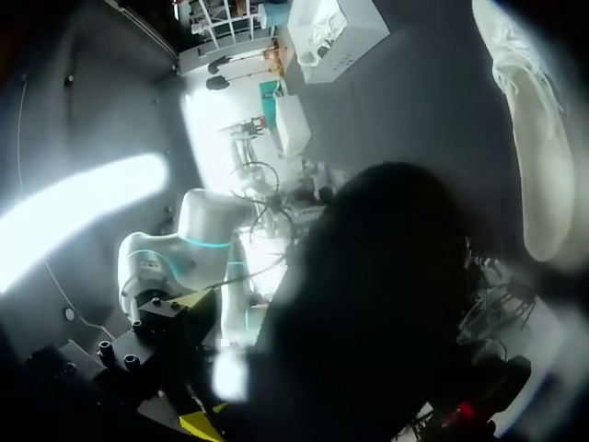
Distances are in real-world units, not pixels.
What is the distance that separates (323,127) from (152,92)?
172.48 inches

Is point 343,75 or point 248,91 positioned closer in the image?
point 343,75

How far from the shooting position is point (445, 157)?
24.3 cm

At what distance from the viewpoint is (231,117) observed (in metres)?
3.81

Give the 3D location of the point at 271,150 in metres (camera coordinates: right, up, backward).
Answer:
(-0.383, 1.655, -4.200)

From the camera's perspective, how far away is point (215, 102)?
3.65m

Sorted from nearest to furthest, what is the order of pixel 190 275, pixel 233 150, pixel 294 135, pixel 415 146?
pixel 190 275
pixel 415 146
pixel 294 135
pixel 233 150

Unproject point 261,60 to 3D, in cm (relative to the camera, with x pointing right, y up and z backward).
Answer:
(-63.7, 399.4, -349.0)

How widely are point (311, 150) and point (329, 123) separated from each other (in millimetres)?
425

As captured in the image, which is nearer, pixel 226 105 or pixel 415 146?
pixel 415 146

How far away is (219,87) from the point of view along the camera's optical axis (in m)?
3.47

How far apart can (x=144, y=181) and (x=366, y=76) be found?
3192 millimetres

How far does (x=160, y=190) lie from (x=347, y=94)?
3.74 meters

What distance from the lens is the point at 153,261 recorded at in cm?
22.6

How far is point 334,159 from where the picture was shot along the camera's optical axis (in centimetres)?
83.9

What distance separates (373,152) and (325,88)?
0.37 m

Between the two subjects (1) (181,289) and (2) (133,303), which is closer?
(2) (133,303)

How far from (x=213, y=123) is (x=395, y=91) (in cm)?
445.6

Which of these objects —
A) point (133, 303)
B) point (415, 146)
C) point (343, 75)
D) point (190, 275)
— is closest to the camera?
point (133, 303)

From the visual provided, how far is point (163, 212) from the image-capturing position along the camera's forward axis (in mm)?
3143

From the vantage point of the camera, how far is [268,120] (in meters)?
1.78

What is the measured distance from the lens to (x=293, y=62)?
0.84 m

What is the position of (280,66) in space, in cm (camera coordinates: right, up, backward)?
(-18.8, 387.0, -365.7)
